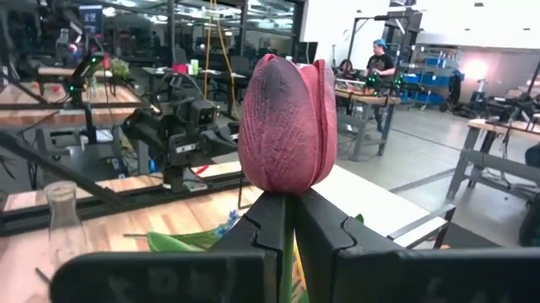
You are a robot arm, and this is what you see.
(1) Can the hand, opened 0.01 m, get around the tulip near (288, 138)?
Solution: no
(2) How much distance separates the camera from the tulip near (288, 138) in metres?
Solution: 0.091 m or so.
